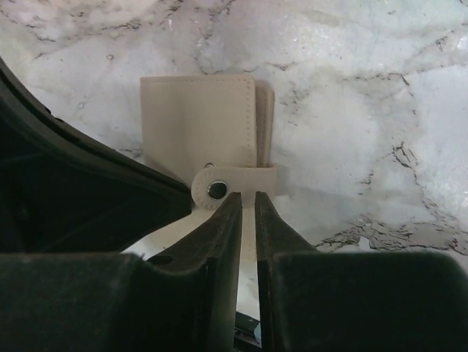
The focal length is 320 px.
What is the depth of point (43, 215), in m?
0.13
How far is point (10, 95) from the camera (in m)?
0.11
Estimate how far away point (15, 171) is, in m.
0.11
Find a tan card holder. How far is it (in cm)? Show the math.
Pixel: (207, 124)
Edge pixels: (206, 76), (210, 207)
Span in pixels = √((210 − 206)² + (207 − 76)²) = 131 px
Real span ≈ 7.0 cm
Depth = focal length × real span / span in pixels = 320 × 7.0 / 131 = 17.1 cm
